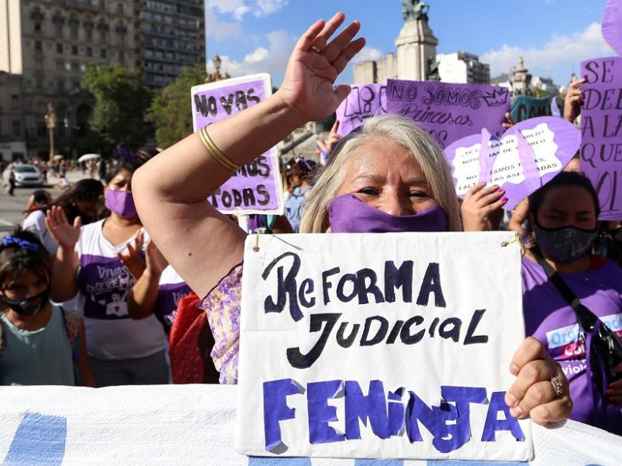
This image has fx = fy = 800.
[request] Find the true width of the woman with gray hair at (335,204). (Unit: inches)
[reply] About 18.9 inches, judging by the image.
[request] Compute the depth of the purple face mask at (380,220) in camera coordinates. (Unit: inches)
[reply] Approximately 42.2 inches.
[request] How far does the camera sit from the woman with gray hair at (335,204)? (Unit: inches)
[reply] Depth: 43.8 inches.
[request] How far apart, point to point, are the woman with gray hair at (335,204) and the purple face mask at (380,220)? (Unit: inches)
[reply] Looks like 3.1 inches.
